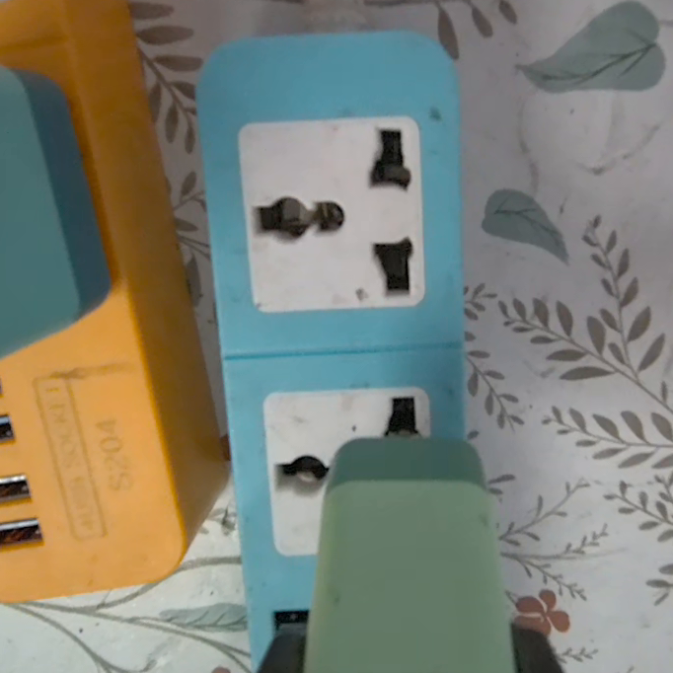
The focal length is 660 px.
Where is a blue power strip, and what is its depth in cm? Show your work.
Location: (328, 113)
Edge pixels: (222, 354), (462, 332)
Size in the image = sqrt((462 - 222)**2 + (354 - 332)**2) = 241 px
Actual size ~ 4.9 cm
Distance = focal length * actual size / size in the image = 660 * 4.9 / 241 = 13.4 cm
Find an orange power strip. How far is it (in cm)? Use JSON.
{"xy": [77, 459], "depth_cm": 13.8}
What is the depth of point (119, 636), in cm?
18.2
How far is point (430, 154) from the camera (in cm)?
12.5
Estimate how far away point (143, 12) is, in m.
0.15
